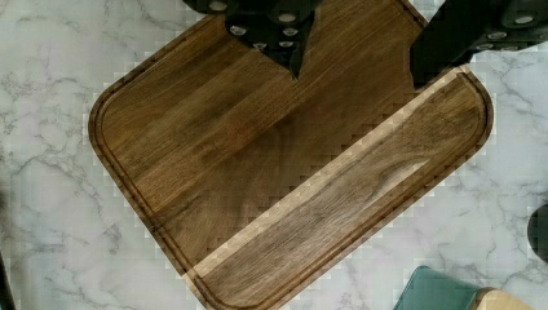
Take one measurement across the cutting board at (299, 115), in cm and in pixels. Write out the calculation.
True size ≈ 38.8 cm
Edge pixels: (150, 231), (423, 20)
Apparent size = √((423 − 150)² + (231 − 20)²) = 345 px
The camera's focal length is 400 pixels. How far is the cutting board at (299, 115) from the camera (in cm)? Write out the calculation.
Distance from the camera = focal length × true size ÷ apparent size = 400 × 38.8 ÷ 345 = 45.0 cm
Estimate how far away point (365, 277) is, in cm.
43.8
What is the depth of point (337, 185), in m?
0.438
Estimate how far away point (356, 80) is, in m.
0.449
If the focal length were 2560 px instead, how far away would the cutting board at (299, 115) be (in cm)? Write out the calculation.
Distance from the camera = focal length × true size ÷ apparent size = 2560 × 38.8 ÷ 345 = 287.9 cm
